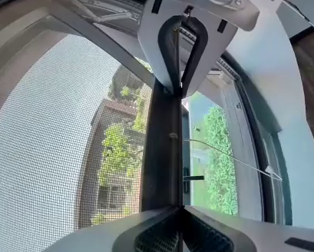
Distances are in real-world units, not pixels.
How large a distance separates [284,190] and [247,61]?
1031 mm

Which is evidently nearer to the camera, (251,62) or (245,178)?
(245,178)

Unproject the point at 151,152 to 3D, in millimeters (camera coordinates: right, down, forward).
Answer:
(-5, 25, 108)

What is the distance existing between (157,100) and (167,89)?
0.022m

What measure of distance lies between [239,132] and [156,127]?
1.334 ft

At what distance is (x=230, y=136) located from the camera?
418mm

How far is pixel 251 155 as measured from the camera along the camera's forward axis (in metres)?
0.307

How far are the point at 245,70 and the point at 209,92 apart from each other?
0.199 m

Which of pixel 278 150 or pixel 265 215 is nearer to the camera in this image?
pixel 265 215

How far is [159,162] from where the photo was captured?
105 mm

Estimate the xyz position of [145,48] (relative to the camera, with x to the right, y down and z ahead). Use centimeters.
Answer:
(-1.3, -7.7, 11.2)

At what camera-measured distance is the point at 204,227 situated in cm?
5.4

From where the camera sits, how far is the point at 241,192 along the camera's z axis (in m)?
0.296

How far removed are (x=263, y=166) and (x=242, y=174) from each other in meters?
0.085

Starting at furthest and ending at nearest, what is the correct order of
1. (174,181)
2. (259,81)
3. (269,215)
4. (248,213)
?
(259,81) > (248,213) > (269,215) > (174,181)

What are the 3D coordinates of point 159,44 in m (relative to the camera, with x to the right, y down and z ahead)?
(0.000, -0.079, 0.108)

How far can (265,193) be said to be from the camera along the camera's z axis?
0.223m

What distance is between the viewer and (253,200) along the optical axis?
0.794 ft

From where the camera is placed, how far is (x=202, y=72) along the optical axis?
4.61 inches

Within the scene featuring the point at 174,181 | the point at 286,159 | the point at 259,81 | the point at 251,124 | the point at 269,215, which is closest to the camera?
the point at 174,181

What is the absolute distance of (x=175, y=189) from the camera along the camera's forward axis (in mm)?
95

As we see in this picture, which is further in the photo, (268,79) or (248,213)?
(268,79)

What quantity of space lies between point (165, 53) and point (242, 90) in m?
0.468
